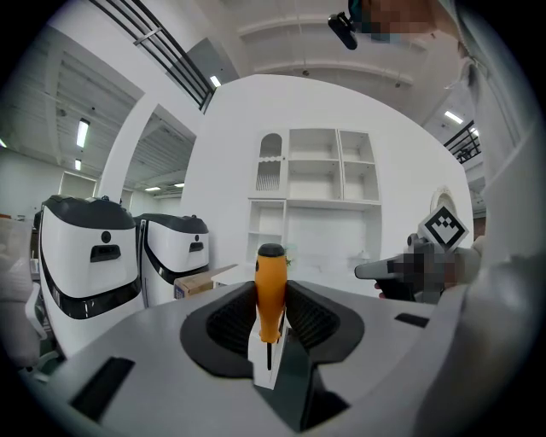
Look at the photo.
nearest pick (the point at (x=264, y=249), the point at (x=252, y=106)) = the point at (x=264, y=249)
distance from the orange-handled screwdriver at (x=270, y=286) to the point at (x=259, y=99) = 2.13 meters
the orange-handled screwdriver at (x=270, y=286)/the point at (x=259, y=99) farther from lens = the point at (x=259, y=99)
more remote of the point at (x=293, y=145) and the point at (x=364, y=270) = the point at (x=293, y=145)
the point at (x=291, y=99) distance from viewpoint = 1.26 meters
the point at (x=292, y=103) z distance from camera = 1.24 meters
